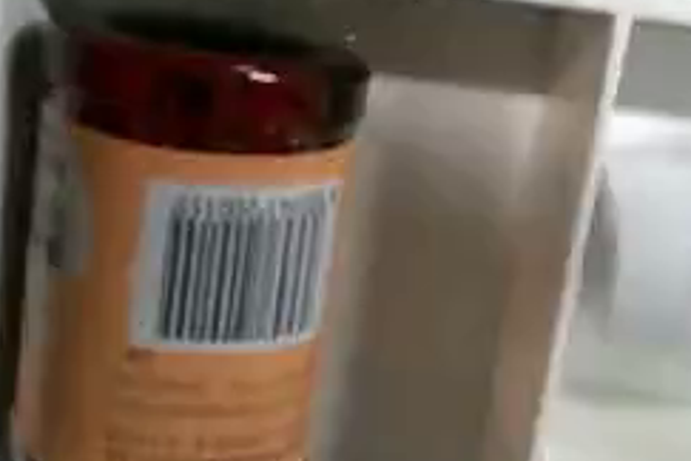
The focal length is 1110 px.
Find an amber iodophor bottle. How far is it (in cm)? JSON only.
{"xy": [191, 138], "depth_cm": 13.1}
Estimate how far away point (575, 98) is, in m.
0.153
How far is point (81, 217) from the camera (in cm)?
13.7
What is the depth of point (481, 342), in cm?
17.9
